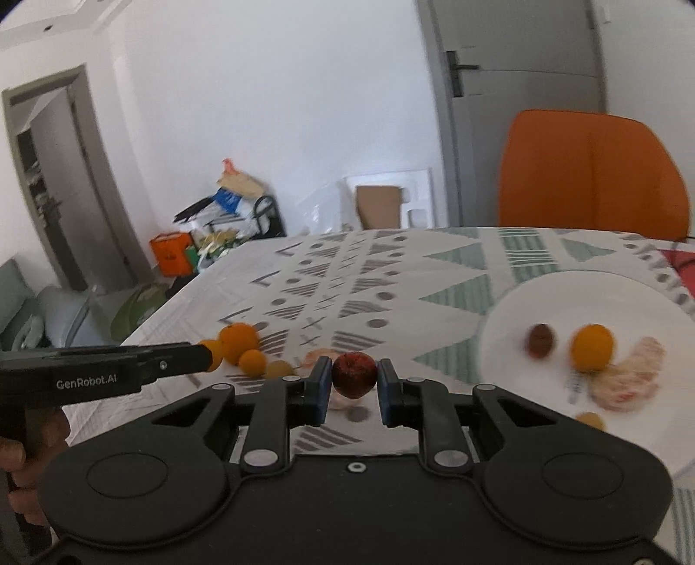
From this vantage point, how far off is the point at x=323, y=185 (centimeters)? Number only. 177.5
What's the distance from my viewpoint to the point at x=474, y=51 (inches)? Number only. 44.8
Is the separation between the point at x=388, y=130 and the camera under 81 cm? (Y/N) N
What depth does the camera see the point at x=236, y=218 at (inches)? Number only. 70.4
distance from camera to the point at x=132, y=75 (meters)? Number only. 1.601
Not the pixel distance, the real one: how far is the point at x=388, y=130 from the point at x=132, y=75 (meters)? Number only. 2.038
